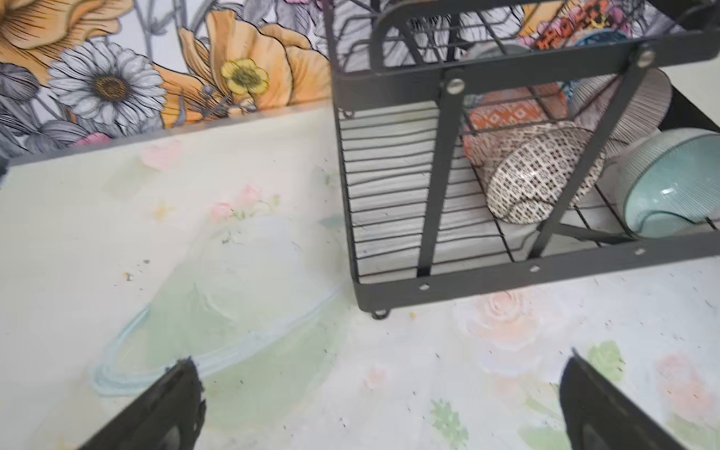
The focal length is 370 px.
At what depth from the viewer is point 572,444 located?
0.096 m

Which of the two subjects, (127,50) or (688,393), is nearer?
(688,393)

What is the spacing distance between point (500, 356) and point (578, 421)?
10.11 inches

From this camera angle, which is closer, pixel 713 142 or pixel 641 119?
pixel 713 142

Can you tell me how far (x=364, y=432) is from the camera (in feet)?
1.025

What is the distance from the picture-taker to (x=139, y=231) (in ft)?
1.414

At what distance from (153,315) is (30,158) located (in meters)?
0.344

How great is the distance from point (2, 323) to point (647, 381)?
1.921 feet

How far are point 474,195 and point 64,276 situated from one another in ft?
1.439

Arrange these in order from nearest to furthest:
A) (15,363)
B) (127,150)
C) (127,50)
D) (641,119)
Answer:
(15,363) < (641,119) < (127,50) < (127,150)

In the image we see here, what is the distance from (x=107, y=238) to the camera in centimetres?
42.9

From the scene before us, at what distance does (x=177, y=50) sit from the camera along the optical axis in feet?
1.517

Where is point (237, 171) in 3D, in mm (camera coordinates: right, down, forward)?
(-154, -66, 468)

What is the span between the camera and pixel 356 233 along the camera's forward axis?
1.298 ft

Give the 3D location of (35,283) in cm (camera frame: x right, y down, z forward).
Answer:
(-32.8, 5.2, 40.5)

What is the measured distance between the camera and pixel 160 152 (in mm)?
495

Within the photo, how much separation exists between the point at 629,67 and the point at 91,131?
631 millimetres

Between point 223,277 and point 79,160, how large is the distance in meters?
0.282

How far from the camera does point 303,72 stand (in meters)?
0.520

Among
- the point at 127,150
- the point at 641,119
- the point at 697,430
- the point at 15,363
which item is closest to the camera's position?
the point at 697,430

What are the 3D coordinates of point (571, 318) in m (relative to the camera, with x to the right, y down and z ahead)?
(0.197, 0.080, 0.343)

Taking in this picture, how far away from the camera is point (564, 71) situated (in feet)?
0.545
